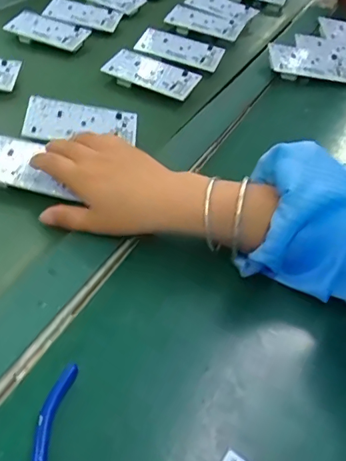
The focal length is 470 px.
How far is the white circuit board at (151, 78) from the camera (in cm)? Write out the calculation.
Edges: (107, 61), (193, 89)
True span: about 11.1 cm
Span in the image = sqrt((193 - 107)^2 + (89 - 61)^2) = 90 px
Depth = focal length * true span / span in the image = 470 * 11.1 / 90 = 58.0 cm
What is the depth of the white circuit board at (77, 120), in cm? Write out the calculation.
Edges: (25, 116), (136, 136)
True span: about 11.5 cm
Span in the image = sqrt((136 - 25)^2 + (136 - 116)^2) = 113 px
Depth = focal length * true span / span in the image = 470 * 11.5 / 113 = 47.8 cm
